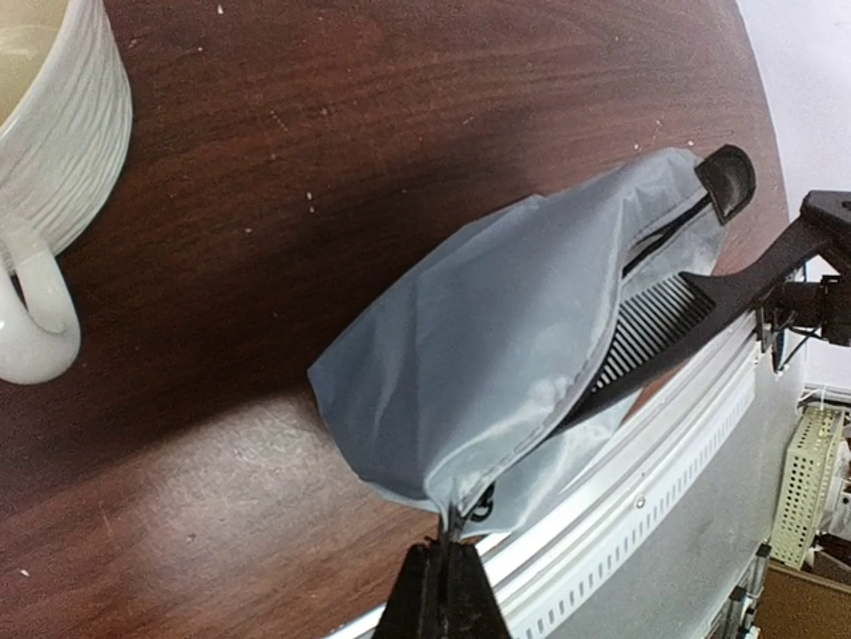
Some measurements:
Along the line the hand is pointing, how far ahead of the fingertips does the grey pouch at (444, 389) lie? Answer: about 2.8 centimeters
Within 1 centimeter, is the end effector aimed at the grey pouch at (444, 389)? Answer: no
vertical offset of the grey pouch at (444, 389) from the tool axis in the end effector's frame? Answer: up 3.1 centimeters
